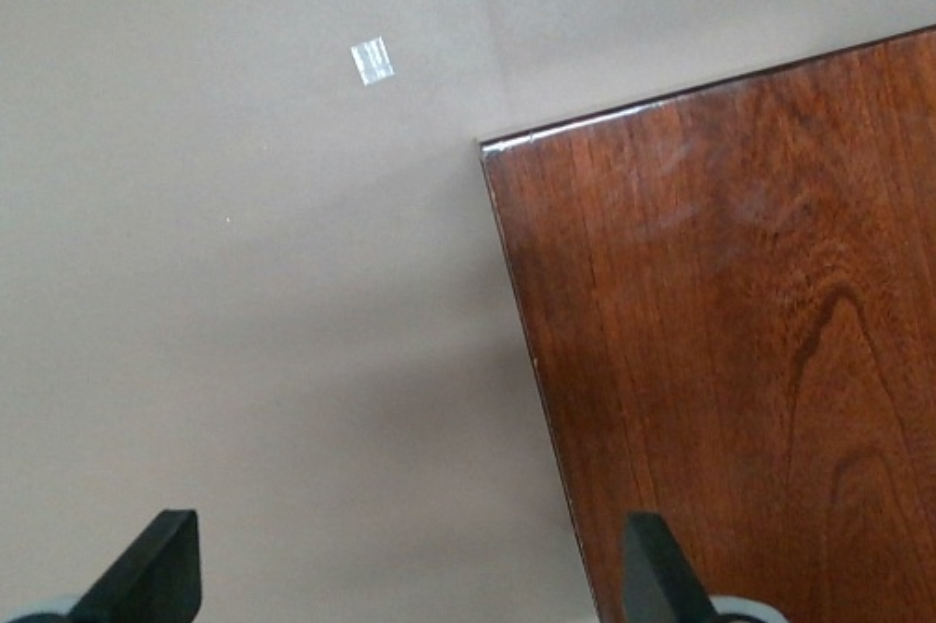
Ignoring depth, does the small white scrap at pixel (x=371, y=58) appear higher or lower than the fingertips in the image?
higher
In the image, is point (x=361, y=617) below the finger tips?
yes
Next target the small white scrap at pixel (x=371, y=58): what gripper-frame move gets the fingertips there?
left 2.1 inches / up 6.9 inches / forward 15.0 inches
